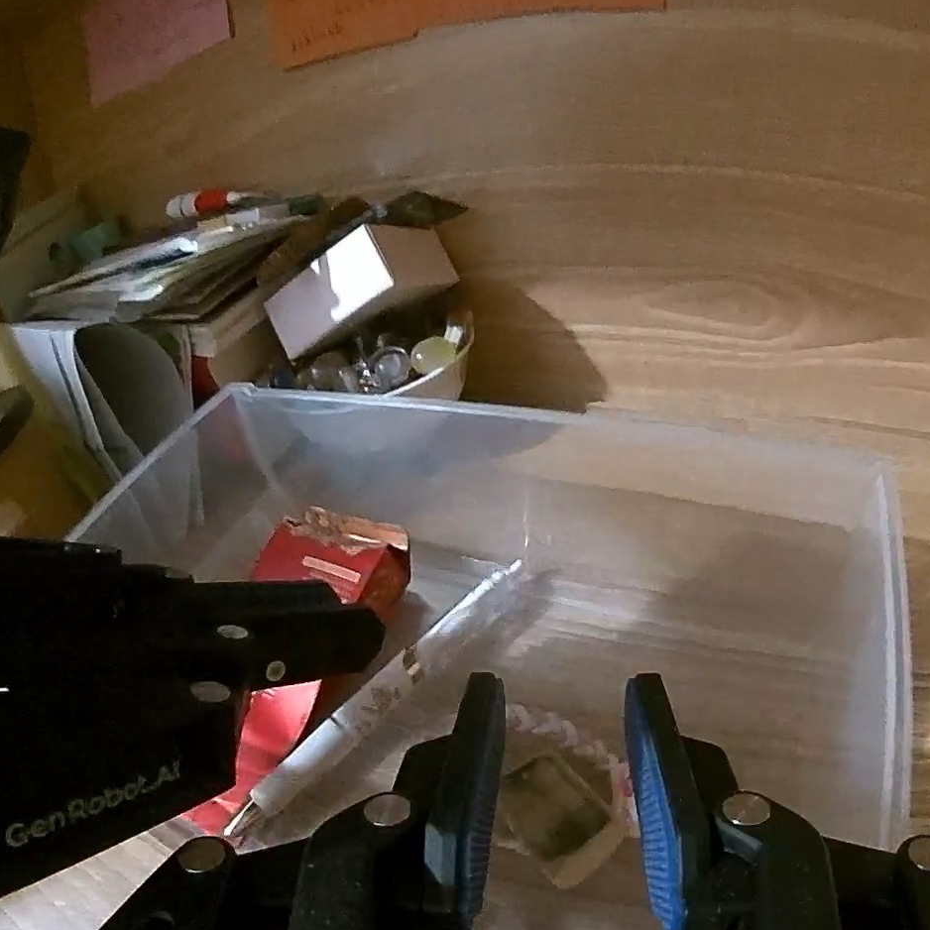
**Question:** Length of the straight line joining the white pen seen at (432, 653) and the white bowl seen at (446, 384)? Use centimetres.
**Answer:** 13.5

